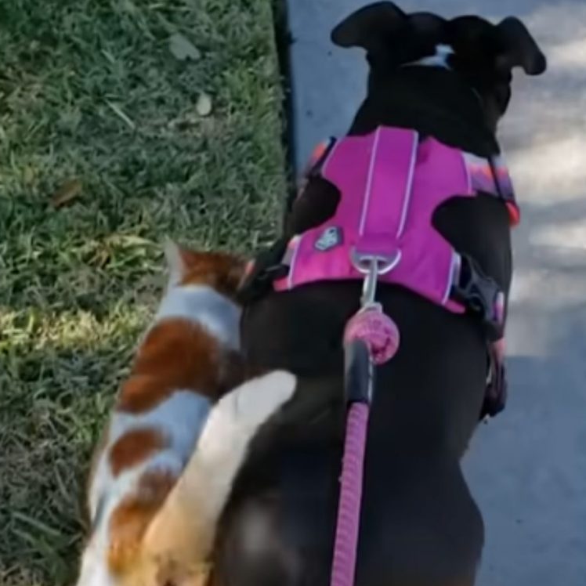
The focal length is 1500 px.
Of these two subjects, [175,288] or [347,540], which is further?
[175,288]

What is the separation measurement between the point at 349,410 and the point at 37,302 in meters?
1.45

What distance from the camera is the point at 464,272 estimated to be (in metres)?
2.62

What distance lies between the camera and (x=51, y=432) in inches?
126

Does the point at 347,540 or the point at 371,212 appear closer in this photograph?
the point at 347,540

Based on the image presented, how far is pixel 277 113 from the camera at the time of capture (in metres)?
3.79

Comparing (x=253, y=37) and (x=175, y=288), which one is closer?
(x=175, y=288)

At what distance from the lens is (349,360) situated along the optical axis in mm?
2222

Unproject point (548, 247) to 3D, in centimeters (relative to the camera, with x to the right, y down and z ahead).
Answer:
(61, -11, 362)

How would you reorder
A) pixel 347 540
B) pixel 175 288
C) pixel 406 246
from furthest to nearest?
1. pixel 175 288
2. pixel 406 246
3. pixel 347 540

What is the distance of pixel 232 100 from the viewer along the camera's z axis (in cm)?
380

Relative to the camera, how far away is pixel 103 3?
3984 millimetres

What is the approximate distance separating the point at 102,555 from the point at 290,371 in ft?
1.54

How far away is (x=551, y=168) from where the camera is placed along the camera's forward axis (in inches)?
149

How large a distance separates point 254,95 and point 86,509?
1250 mm

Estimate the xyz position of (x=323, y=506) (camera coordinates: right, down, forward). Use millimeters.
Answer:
(45, 316, 2213)

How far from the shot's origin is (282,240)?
2934mm

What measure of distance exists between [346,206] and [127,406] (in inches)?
23.3

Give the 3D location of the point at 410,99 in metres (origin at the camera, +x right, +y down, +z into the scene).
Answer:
(0.24, -0.40, 3.09)

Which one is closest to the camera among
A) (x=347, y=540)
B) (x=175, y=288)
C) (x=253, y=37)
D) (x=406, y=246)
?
(x=347, y=540)

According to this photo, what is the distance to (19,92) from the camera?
380 centimetres

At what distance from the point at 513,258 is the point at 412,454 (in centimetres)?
132

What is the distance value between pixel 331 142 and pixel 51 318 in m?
0.84
